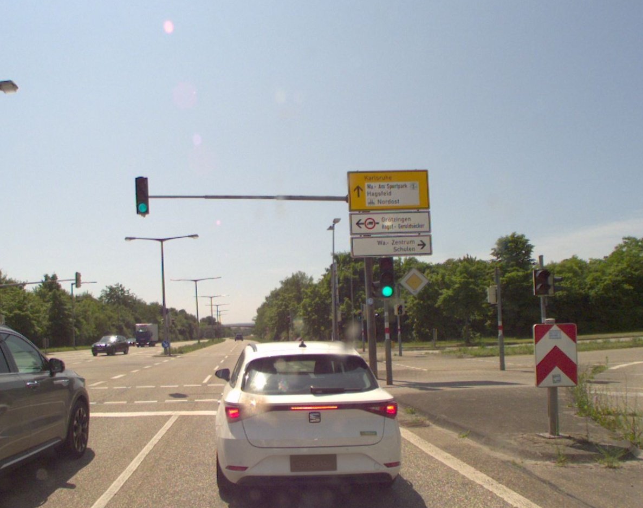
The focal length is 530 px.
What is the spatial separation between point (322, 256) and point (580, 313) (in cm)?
5105

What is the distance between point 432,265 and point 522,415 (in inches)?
2400

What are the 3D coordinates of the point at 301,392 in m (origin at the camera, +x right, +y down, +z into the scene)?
(-0.19, 1.16, 4.35)

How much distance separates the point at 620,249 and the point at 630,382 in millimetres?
57250

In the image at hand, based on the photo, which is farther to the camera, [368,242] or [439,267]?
[439,267]

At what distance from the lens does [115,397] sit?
12.2 m

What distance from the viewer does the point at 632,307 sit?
6064cm

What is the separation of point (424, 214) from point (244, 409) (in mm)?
14018

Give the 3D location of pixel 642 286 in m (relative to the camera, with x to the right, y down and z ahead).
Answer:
(33.47, 3.91, 62.19)

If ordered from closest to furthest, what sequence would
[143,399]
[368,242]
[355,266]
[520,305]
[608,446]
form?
[608,446]
[143,399]
[368,242]
[520,305]
[355,266]

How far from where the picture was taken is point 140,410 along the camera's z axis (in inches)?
399

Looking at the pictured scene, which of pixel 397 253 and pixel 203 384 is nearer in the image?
pixel 203 384

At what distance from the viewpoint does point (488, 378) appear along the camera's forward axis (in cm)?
1598

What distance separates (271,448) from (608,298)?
62.7m

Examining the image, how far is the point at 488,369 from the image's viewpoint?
1936 cm

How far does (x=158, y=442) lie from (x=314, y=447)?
373 cm

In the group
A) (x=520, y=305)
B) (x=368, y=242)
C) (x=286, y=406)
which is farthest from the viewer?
(x=520, y=305)

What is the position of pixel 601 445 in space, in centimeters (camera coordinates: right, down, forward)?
(296, 206, 594)

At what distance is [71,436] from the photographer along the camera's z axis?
5.74 metres

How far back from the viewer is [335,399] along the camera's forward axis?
4287mm

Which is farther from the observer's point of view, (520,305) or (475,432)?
(520,305)

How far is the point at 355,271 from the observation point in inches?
2449

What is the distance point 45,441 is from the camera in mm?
5168
